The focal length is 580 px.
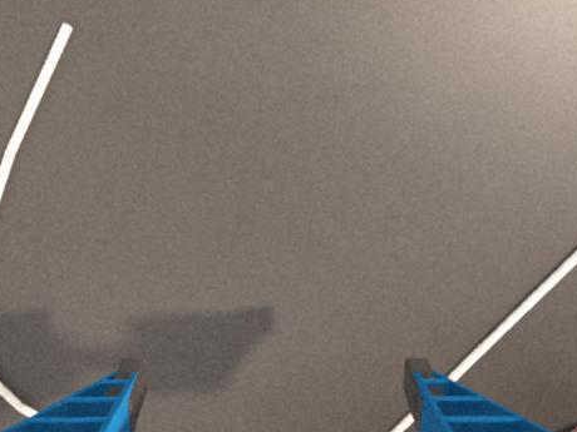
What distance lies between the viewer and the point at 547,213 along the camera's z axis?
224 mm

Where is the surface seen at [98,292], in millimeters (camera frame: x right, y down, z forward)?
(-74, 30, 226)

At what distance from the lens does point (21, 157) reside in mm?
204

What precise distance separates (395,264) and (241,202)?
0.066m

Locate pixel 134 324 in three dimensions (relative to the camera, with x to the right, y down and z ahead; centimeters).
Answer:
(-6.2, 4.4, 23.3)

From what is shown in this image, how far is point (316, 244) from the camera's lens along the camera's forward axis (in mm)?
224

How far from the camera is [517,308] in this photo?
23.8 centimetres

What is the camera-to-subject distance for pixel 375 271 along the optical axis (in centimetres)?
23.0

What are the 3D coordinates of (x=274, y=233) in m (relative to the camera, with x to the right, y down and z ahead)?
(-0.006, 0.007, 0.221)

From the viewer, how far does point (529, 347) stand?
247mm

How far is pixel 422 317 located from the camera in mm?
239

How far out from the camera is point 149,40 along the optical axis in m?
0.191

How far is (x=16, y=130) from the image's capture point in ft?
0.646
